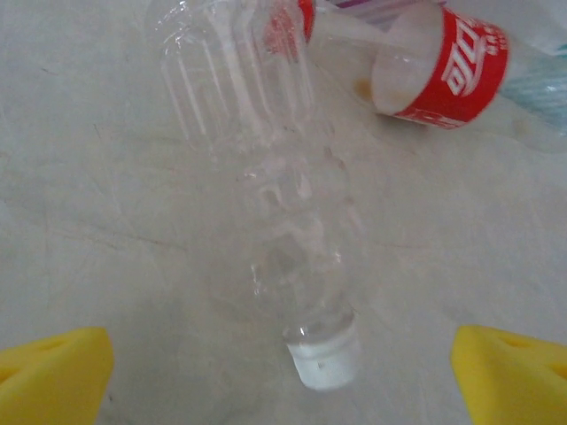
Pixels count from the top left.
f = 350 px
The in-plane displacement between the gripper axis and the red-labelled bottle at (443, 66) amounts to 8.3 cm to the right and 6.3 cm up.
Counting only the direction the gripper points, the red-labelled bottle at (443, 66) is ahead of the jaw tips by 12.2 cm.
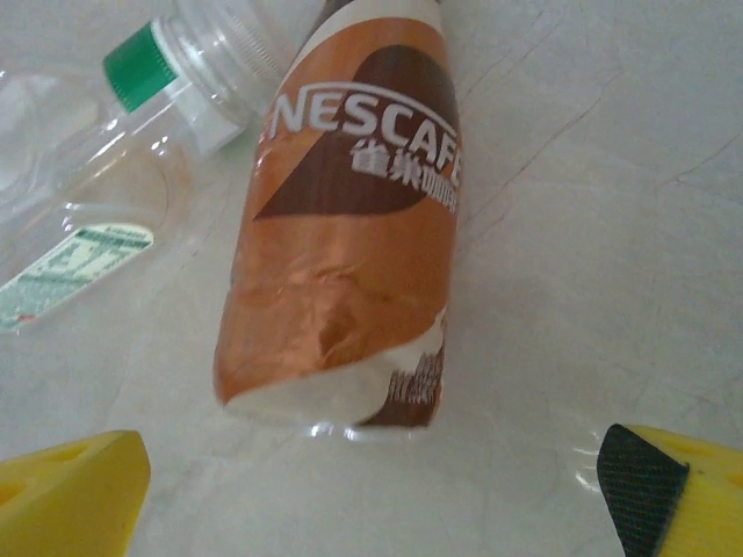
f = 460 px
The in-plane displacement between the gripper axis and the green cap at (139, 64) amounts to 6.6 cm to the left and 7.1 cm up.
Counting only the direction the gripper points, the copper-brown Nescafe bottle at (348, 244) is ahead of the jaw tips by 2.0 cm.
